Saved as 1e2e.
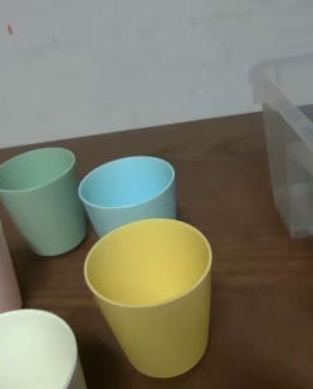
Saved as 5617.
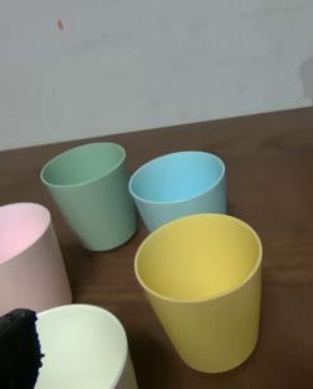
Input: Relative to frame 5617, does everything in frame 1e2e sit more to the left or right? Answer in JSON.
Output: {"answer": "left"}
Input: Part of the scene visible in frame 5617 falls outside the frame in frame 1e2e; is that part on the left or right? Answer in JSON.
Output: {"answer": "left"}
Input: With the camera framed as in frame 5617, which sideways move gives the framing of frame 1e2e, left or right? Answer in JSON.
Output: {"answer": "right"}
